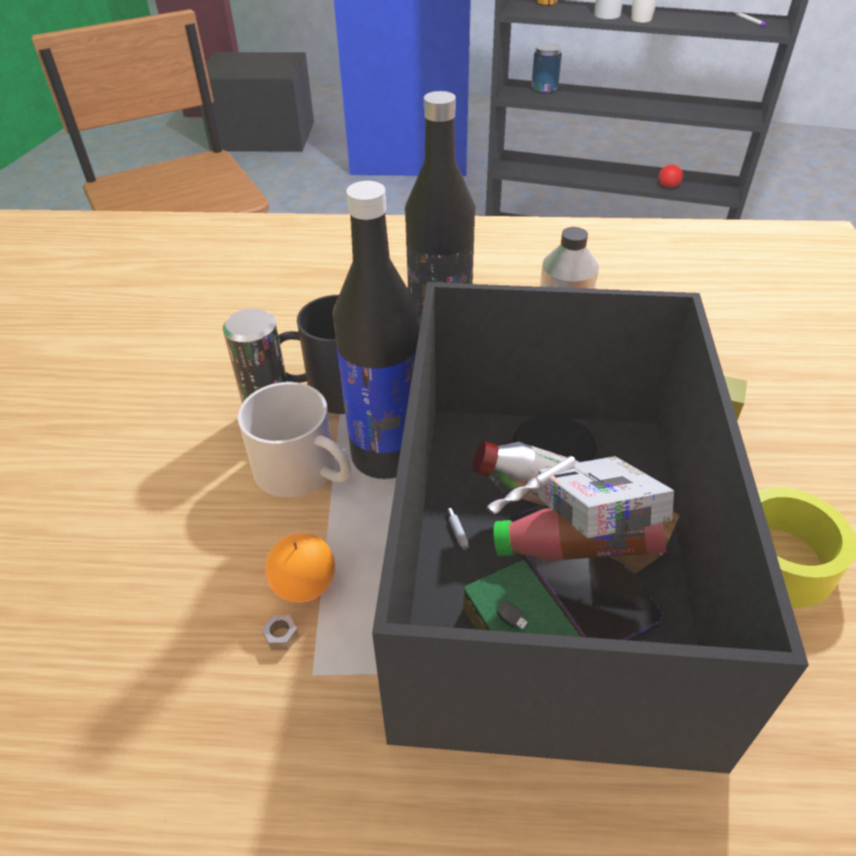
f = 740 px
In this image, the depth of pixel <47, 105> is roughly 341 cm.
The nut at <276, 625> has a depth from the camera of 64 cm.
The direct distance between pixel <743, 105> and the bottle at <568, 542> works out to 223 cm.
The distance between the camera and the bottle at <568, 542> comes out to 61 cm.
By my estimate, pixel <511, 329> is 74 cm from the camera.
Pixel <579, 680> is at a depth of 47 cm.
